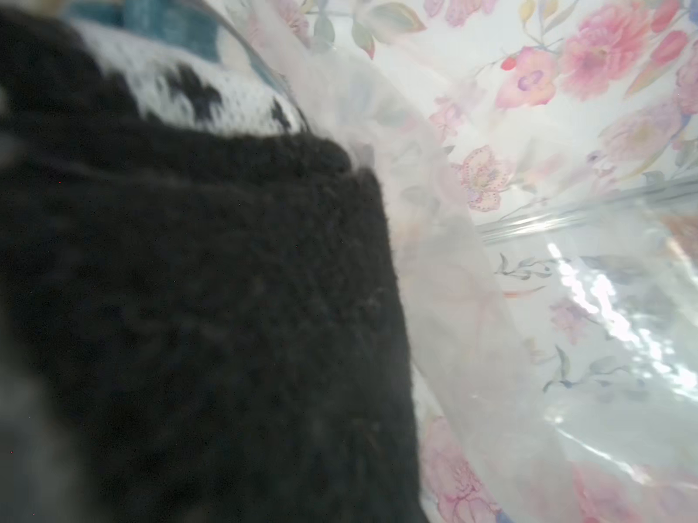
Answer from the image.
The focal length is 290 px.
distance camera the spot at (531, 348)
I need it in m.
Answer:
0.547 meters from the camera.
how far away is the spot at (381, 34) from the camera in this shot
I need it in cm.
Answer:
The depth is 39.9 centimeters.
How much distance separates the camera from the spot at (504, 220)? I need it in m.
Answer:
Somewhere near 0.673 meters.
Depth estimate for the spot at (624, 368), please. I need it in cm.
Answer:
It's roughly 48.8 centimeters from the lens.
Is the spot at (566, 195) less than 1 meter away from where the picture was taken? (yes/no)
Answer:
Yes
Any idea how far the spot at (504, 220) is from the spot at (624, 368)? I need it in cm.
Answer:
Close to 33.8 centimeters.
